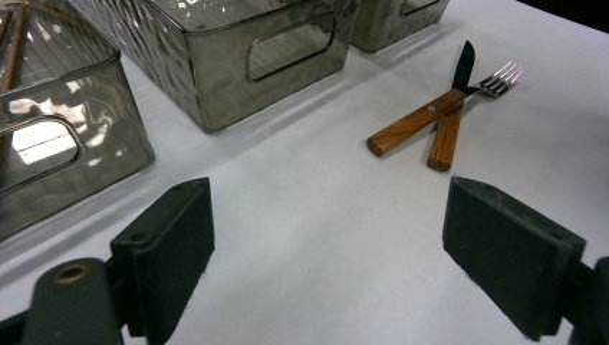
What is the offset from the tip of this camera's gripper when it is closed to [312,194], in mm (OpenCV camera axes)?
(-5, 7, 88)

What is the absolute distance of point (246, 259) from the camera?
170 mm

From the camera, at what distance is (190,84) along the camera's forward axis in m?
0.20

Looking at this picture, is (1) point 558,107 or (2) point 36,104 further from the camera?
(1) point 558,107

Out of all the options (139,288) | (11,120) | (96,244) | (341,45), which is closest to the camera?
(139,288)

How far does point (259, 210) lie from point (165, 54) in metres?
0.12

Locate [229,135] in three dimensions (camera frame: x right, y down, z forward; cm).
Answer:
(-5.4, -2.7, 22.5)

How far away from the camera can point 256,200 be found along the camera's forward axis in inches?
7.63

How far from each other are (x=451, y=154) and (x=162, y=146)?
20.4 cm

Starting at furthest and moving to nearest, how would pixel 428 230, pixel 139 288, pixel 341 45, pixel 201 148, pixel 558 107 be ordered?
pixel 558 107 > pixel 341 45 > pixel 201 148 > pixel 428 230 > pixel 139 288

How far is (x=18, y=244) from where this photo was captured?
16.1cm

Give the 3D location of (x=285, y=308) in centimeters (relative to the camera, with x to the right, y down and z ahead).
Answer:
(-1.0, 6.8, 15.6)

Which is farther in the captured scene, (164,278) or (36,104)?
(36,104)

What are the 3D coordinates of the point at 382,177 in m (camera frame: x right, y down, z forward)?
(0.054, 0.003, 0.217)

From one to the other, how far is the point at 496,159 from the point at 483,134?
27 mm

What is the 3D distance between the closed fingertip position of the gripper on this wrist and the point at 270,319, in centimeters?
8.0

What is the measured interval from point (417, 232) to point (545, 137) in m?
0.17

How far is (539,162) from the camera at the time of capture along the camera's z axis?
0.797 feet

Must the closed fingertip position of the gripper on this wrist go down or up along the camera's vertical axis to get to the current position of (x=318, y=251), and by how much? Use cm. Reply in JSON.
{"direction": "down", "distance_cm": 3.7}

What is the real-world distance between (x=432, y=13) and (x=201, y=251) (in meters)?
0.38

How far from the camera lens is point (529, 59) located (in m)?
0.35

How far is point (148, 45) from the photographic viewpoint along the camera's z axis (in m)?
0.21

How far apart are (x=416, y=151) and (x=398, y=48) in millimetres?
151

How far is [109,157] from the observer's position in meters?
0.17

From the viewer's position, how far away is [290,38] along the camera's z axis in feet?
1.00

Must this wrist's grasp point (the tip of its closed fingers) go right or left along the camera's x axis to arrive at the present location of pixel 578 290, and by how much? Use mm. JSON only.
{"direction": "right", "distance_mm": 45}

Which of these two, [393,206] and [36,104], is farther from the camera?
[393,206]
